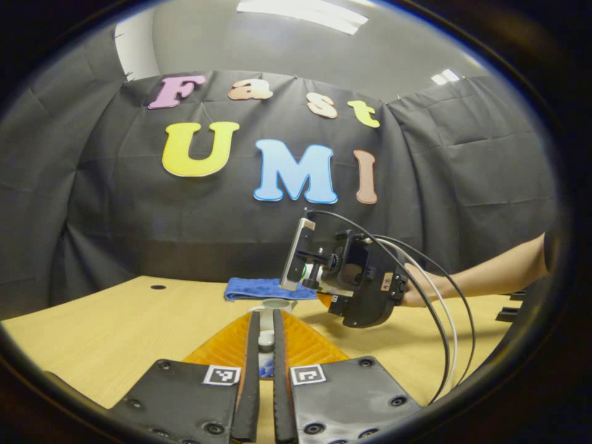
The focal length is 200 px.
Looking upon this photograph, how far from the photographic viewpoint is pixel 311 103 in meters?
0.920

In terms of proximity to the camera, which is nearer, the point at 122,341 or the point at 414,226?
the point at 122,341

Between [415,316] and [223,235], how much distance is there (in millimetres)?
720

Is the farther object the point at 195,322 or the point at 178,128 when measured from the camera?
the point at 178,128

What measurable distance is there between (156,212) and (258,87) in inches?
36.51

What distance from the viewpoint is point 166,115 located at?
0.687 m

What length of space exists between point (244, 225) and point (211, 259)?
0.201 meters

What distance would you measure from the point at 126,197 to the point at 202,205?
36.9cm

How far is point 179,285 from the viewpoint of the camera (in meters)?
0.603

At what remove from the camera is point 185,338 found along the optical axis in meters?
0.263

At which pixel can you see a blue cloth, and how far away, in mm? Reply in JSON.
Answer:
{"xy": [261, 288], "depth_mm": 590}

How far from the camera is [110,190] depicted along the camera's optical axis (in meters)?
0.571

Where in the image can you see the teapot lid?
(266, 337)

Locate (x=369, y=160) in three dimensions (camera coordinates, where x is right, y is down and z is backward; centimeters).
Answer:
(40.0, -36.6, -95.6)

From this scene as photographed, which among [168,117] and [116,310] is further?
[168,117]

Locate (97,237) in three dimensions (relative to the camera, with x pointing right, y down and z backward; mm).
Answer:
(-859, 69, -531)

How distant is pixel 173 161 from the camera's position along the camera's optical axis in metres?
0.681

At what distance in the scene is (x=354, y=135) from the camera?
0.956 m

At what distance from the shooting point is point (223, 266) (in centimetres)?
71.6
